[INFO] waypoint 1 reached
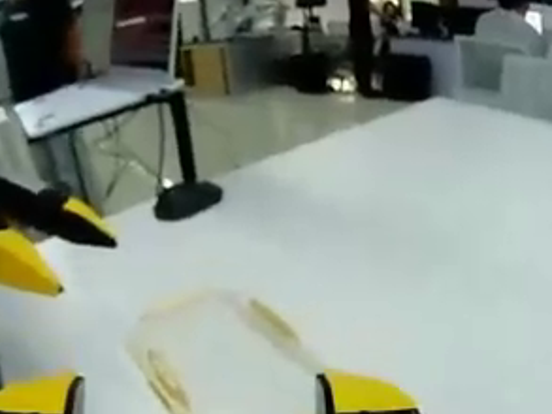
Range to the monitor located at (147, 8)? 64 cm
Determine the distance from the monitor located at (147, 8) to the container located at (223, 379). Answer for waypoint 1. 64 cm
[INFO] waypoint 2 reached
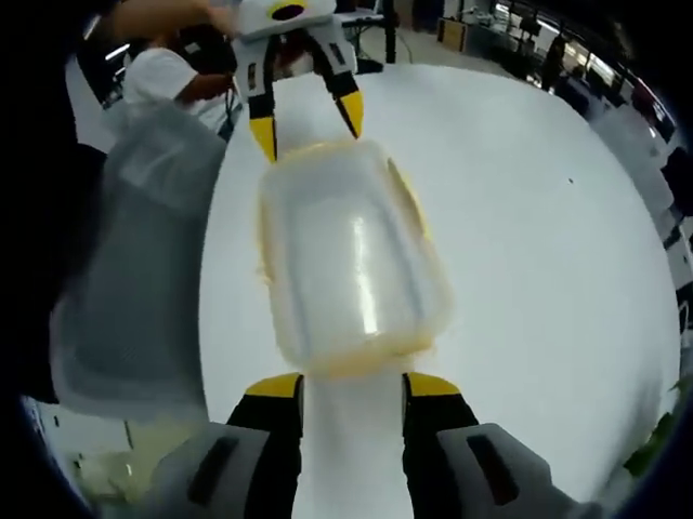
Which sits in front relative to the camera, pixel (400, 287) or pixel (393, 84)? pixel (400, 287)
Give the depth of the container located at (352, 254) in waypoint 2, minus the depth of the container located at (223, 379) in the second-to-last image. -7 cm
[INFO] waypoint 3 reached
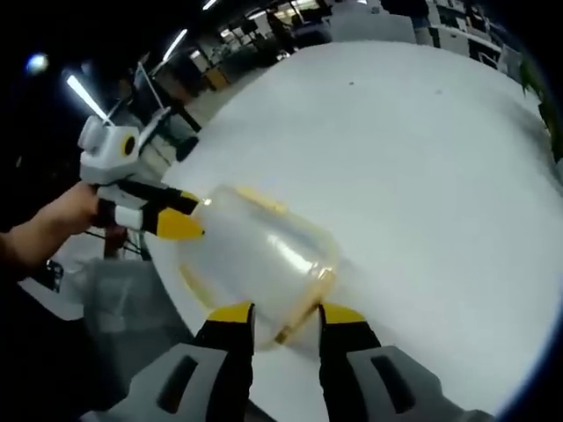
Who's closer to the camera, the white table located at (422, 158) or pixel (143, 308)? the white table located at (422, 158)
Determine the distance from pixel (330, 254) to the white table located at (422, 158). 18 cm
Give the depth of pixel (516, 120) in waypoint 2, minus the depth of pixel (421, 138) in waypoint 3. 11 cm
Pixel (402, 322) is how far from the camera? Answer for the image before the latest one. 19 cm
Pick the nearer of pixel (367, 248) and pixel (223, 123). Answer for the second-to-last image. pixel (367, 248)
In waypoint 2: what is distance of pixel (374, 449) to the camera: 15 cm
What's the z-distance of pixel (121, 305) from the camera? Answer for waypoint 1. 36 cm
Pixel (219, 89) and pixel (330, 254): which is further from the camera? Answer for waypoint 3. pixel (219, 89)
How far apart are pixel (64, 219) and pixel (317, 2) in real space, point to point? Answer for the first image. 485 cm
